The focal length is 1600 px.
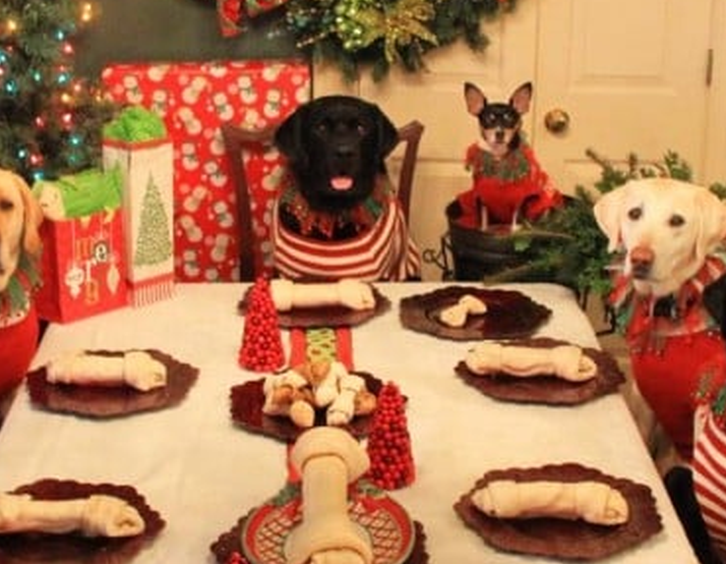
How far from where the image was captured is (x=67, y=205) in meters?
3.31

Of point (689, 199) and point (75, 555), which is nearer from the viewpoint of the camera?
point (75, 555)

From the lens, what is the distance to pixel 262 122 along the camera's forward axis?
453 cm

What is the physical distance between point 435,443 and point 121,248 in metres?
1.00

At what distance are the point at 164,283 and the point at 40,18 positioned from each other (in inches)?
37.6

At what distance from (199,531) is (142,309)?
1.09 m

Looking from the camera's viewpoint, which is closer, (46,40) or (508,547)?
(508,547)

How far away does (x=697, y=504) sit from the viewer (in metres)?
2.78

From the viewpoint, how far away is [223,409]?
9.24 ft

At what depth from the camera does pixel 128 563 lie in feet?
7.43

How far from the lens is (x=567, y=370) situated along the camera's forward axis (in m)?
2.90

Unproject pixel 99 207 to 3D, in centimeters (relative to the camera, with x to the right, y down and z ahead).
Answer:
(-56, -16, 337)

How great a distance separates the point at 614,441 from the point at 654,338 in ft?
1.41

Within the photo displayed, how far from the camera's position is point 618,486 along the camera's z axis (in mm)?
2468

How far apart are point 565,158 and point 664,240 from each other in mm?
1700

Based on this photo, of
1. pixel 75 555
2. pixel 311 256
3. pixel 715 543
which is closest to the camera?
pixel 75 555

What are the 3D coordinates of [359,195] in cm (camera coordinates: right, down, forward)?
(-1, -20, 375)

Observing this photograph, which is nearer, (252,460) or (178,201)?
(252,460)

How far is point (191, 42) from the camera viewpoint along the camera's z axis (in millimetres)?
4549

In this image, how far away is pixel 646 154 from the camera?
4.70m

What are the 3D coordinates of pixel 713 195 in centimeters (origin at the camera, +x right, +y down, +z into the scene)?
(67, -17, 313)

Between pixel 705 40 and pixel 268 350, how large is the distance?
83.5 inches

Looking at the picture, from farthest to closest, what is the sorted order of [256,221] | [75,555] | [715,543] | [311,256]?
1. [256,221]
2. [311,256]
3. [715,543]
4. [75,555]
